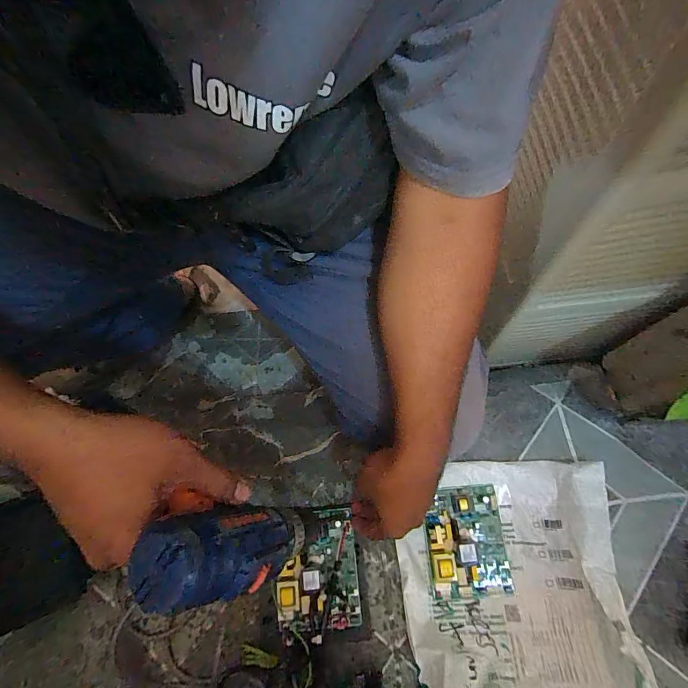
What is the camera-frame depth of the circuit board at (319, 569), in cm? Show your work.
Opposite edges: (311, 512), (323, 637)
Physical size across the line of sight ~ 15.4 cm
Size in pixels = sqrt((323 - 311)**2 + (637 - 512)**2) = 126 px
Focal length ~ 380 px
Depth = focal length * physical size / size in pixels = 380 * 15.4 / 126 = 46.4 cm
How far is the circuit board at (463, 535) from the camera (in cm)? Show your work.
Opposite edges: (458, 487), (472, 599)
Physical size across the line of sight ~ 14.1 cm
Size in pixels = sqrt((472 - 458)**2 + (599 - 487)**2) = 113 px
Depth = focal length * physical size / size in pixels = 380 * 14.1 / 113 = 47.4 cm
